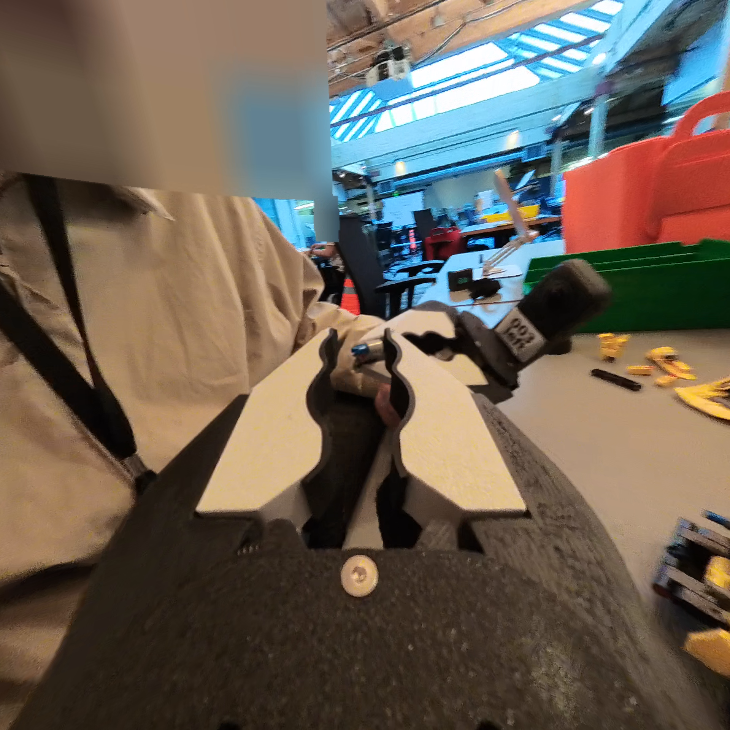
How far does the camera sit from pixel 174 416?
252mm

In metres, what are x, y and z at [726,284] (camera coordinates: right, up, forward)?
(0.490, 0.109, 0.415)

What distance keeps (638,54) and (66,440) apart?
304.26 inches

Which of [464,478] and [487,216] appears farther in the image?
[487,216]

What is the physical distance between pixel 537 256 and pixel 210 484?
58.53 inches

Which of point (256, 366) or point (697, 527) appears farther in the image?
point (256, 366)

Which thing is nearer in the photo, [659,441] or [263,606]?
[263,606]

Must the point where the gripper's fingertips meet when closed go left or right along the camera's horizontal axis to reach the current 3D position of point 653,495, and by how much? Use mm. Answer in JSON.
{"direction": "right", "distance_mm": 214}

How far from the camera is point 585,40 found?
456.3 centimetres

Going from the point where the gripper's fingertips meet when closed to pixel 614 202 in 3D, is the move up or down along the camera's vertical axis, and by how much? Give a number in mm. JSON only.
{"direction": "up", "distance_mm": 322}

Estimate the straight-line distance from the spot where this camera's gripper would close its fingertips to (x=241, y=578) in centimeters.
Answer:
11.6

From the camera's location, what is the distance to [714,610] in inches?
5.73

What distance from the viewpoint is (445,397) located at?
0.092m

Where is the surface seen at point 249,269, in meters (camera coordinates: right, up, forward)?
(-0.126, 0.104, 0.333)

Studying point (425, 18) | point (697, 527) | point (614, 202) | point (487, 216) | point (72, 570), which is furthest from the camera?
point (425, 18)

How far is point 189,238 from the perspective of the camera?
0.275 metres

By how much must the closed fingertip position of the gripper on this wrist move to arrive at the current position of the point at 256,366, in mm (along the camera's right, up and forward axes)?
(-121, -17, 191)

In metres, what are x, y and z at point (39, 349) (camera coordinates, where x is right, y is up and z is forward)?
(-0.191, 0.009, 0.179)

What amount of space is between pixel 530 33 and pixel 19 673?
7237 millimetres

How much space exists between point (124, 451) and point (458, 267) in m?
1.429

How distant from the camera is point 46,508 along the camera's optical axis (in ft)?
0.612

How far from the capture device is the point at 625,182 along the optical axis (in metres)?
0.592

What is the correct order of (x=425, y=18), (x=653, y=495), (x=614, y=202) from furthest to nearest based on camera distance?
(x=425, y=18), (x=614, y=202), (x=653, y=495)

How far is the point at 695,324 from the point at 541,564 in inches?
24.09

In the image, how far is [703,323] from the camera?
1.468 feet

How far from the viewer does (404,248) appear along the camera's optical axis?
15.656 feet
